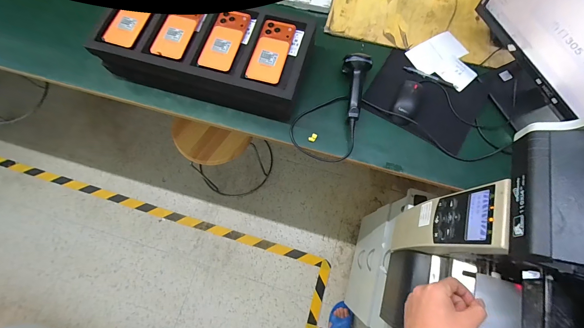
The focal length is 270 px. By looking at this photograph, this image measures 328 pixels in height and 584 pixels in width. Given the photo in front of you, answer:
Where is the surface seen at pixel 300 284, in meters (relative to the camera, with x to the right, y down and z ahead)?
(0.039, 0.547, 1.217)

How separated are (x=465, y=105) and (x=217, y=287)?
3.871 ft

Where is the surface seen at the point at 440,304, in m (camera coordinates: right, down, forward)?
(0.198, 0.188, 0.359)

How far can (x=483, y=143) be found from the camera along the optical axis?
620 mm

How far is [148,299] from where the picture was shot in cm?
120.2

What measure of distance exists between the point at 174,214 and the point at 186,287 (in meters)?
0.337

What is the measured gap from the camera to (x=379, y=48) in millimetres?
700

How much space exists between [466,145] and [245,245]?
994 mm

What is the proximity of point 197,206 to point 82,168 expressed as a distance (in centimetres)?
60.2

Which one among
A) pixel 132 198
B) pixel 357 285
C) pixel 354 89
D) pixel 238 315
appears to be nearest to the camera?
pixel 354 89

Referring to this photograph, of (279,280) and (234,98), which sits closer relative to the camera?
(234,98)

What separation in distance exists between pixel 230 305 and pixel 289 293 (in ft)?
0.896

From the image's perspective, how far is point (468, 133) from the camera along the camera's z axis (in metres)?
0.630

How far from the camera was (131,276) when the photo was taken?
1225 millimetres

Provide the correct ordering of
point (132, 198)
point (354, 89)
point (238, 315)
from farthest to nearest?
point (132, 198) > point (238, 315) > point (354, 89)

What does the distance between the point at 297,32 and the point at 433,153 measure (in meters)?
0.424

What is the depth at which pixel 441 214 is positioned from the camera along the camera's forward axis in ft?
1.492

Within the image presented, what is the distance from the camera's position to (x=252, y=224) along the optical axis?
1294 mm

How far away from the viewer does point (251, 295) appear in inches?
47.52

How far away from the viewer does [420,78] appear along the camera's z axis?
0.666 m

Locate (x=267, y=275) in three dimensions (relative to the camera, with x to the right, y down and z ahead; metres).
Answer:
(-0.111, 0.512, 1.228)

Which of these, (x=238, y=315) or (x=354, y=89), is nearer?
(x=354, y=89)

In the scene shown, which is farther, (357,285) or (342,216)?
(342,216)
